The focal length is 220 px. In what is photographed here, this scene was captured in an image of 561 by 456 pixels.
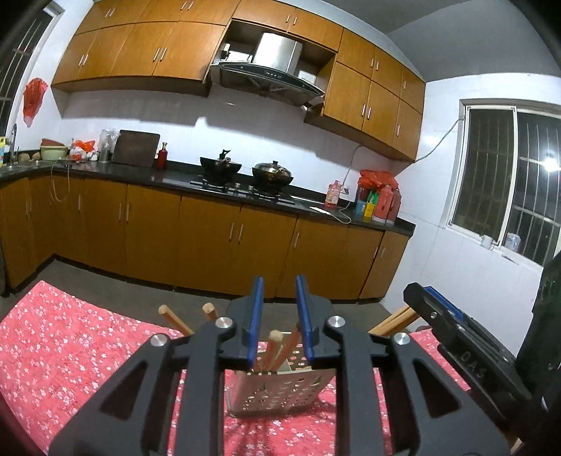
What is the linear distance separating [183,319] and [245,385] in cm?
119.5

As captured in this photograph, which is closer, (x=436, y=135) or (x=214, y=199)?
(x=214, y=199)

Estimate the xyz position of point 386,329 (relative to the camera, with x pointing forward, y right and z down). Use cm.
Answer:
(19.4, 11.5, 10.9)

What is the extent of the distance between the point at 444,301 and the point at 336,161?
80.41 inches

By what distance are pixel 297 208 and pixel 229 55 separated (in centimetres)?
151.1

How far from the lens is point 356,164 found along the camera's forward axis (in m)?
2.05

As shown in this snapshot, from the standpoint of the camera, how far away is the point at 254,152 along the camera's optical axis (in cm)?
177.6

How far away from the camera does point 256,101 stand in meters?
1.64

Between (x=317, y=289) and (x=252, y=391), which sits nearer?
(x=252, y=391)

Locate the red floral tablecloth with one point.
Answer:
[70, 344]

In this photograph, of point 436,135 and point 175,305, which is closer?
point 175,305

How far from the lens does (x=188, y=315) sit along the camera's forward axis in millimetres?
1217

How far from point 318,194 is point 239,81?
1251mm

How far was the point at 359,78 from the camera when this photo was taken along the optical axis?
4.654 ft

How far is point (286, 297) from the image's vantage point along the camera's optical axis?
1.62 m

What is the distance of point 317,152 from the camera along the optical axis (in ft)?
6.29

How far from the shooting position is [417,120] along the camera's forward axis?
1677mm

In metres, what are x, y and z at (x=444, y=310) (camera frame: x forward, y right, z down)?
(0.111, 0.116, 0.058)
